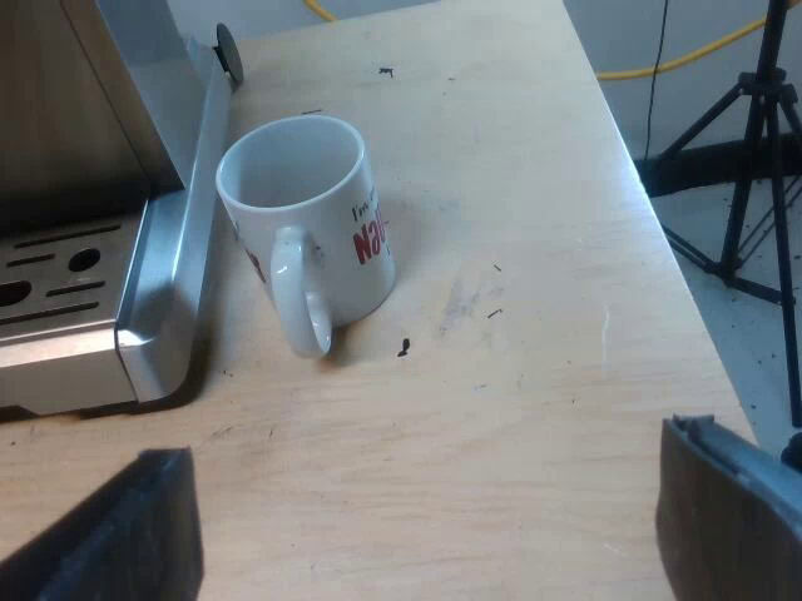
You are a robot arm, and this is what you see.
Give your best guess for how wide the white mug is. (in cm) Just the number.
7.6
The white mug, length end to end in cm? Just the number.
12.2
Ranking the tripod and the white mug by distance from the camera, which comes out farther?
tripod
